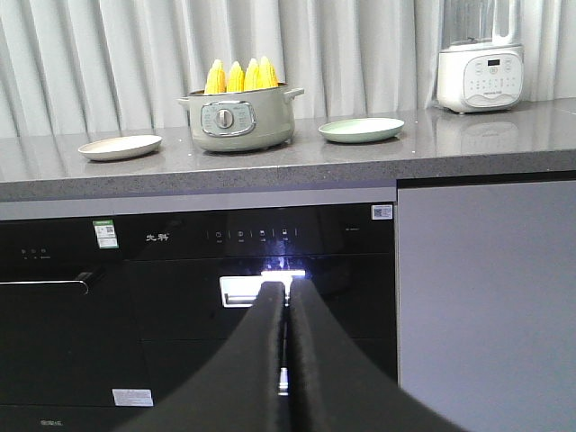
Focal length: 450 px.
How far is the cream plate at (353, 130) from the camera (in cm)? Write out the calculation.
Actual size ≈ 17.5 cm
Edge pixels: (321, 133), (401, 127)
Size in pixels = √((401 - 321)² + (133 - 127)²) = 80 px
Distance from the camera = focal length × actual size / size in pixels = 450 × 17.5 / 80 = 98.4 cm
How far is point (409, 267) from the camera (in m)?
0.914
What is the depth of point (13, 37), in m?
1.490
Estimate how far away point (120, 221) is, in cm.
95.7
